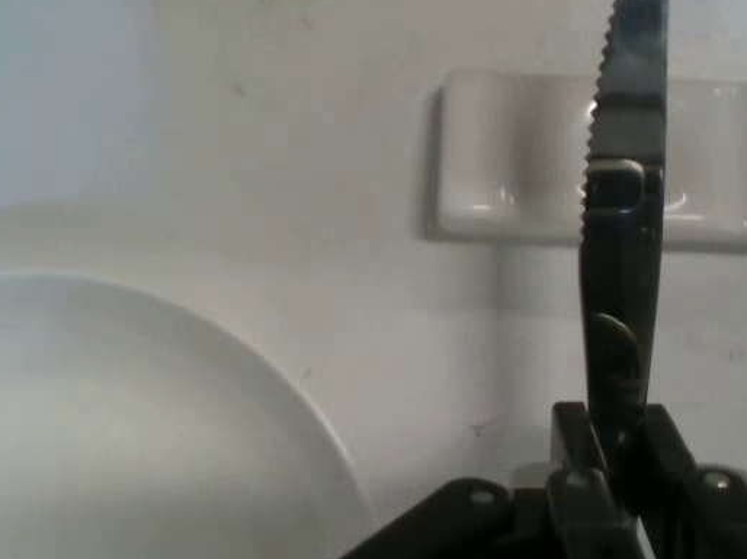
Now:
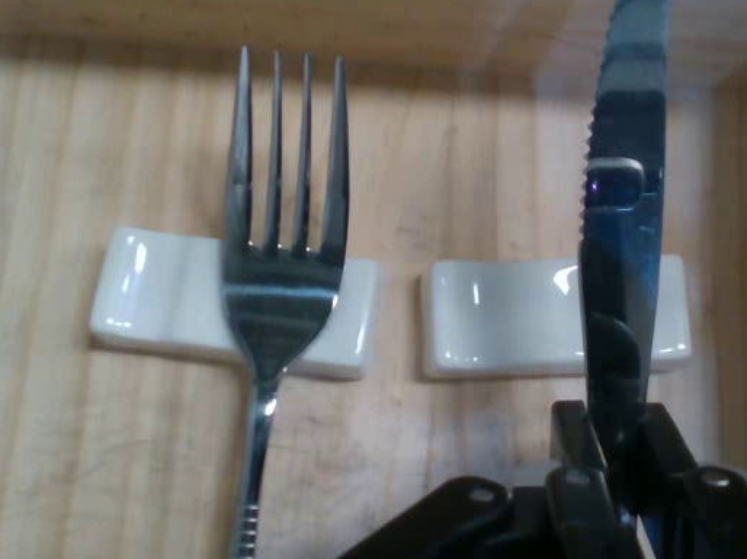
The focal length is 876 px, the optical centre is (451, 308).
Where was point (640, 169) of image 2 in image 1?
moved
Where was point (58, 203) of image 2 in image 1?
out of view
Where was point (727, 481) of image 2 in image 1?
on the gripper
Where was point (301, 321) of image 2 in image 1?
out of view
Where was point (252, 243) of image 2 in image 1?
out of view
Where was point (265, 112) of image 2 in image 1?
out of view
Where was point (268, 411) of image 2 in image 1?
out of view
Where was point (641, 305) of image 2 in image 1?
moved
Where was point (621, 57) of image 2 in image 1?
moved
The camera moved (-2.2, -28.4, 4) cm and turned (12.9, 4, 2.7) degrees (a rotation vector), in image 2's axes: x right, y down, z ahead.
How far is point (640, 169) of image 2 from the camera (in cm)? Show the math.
In image 1: it moved, so can't triangulate
Depth ≈ 16.9 cm
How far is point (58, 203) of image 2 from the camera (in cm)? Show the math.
In image 1: out of view, so can't triangulate
Depth ≈ 25.5 cm
